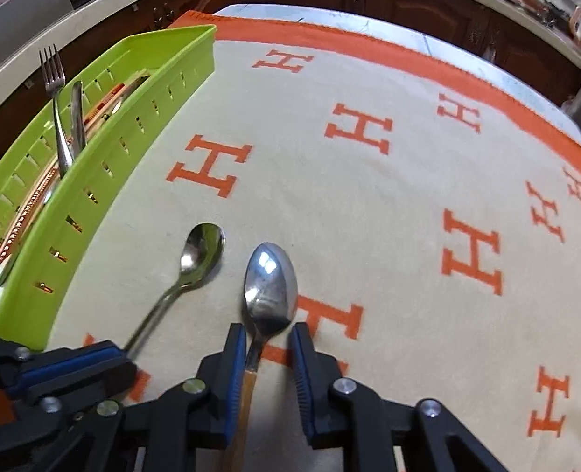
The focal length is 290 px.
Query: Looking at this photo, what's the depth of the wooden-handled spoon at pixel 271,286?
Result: Its depth is about 13 cm.
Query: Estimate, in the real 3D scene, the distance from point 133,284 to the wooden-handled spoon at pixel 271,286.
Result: It's about 8 cm.
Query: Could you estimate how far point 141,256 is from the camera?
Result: The depth is 14 cm.
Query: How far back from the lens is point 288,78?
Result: Somewhere near 23 cm.
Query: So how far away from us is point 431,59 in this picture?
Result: I'd estimate 27 cm.
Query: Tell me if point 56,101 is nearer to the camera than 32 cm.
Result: yep
